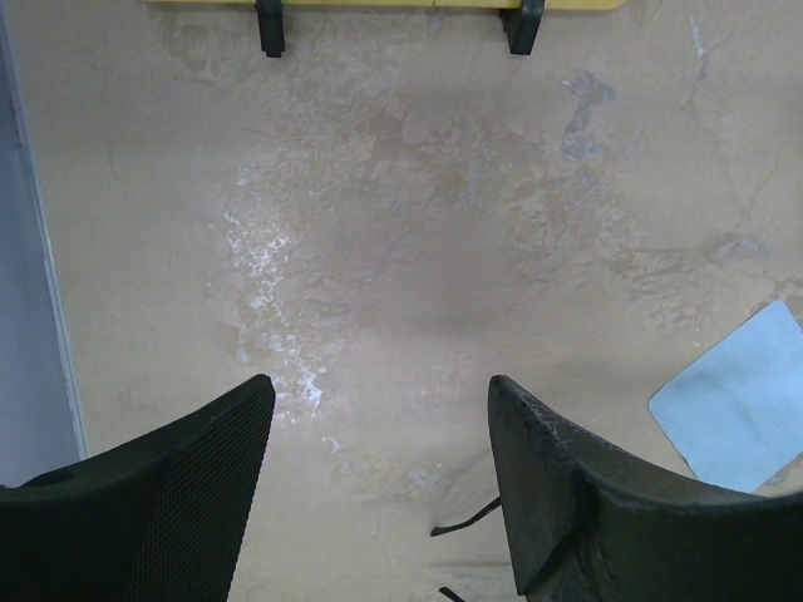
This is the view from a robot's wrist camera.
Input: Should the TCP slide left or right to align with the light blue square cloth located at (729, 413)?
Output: right
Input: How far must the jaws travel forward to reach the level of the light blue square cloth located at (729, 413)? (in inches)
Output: ~4.7 in
